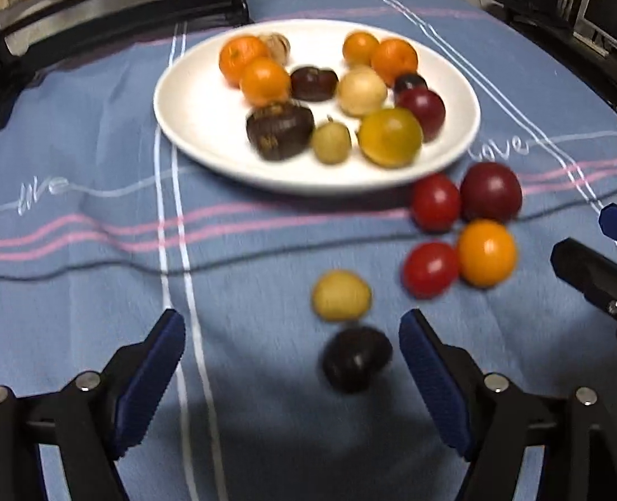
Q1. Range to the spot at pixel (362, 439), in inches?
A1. Roughly 5.3 in

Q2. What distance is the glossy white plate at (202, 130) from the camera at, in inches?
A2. Roughly 9.1 in

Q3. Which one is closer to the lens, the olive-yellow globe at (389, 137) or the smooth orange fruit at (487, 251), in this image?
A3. The smooth orange fruit

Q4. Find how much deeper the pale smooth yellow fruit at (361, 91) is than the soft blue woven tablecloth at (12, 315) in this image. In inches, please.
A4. Roughly 2.9 in

